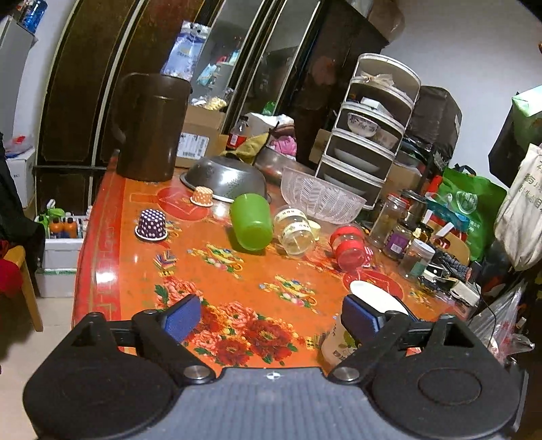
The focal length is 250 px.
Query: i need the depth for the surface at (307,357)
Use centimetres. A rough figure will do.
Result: Roughly 24 centimetres.
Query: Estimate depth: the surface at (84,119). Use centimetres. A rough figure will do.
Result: Depth: 78 centimetres.
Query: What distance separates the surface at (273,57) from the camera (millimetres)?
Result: I'd estimate 1073 millimetres.
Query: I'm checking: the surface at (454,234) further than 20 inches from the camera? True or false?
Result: true
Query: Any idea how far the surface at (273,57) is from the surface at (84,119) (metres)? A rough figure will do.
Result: I'd say 0.98 metres.
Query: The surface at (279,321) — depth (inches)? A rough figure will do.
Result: About 11 inches from the camera.
